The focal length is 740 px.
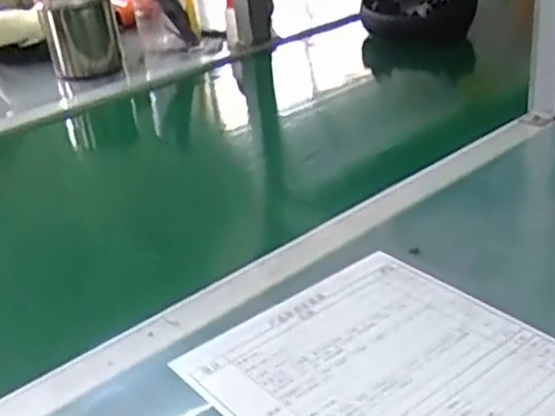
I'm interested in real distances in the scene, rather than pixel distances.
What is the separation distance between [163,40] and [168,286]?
66.4 centimetres

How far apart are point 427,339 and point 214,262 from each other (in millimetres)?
1208

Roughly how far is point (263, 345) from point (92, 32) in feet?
2.611

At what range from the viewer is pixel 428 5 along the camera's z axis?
3.858 ft

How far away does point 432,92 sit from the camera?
4.014 feet

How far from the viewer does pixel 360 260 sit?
0.613 meters

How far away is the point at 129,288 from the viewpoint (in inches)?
68.35

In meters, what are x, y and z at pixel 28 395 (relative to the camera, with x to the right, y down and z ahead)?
(-0.171, 0.129, 0.506)

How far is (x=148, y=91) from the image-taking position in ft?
4.290

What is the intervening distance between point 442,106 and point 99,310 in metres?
0.977

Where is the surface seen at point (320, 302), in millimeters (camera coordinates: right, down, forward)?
(33, 73, 565)

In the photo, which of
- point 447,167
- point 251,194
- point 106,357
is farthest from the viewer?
point 251,194

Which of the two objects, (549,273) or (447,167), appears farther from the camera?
(447,167)

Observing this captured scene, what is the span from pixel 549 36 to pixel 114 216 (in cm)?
104.5

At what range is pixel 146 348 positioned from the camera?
54.5 cm

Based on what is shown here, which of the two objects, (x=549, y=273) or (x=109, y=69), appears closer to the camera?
(x=549, y=273)

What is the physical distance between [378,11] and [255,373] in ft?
2.802

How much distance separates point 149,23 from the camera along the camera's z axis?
1273 millimetres

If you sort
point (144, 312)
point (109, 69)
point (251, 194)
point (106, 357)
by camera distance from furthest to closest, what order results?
1. point (144, 312)
2. point (251, 194)
3. point (109, 69)
4. point (106, 357)

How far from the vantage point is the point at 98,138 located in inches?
49.29

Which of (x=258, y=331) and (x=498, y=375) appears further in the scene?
(x=258, y=331)

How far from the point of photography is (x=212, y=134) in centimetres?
138.2

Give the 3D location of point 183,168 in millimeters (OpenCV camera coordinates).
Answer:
(-186, -77, 1475)
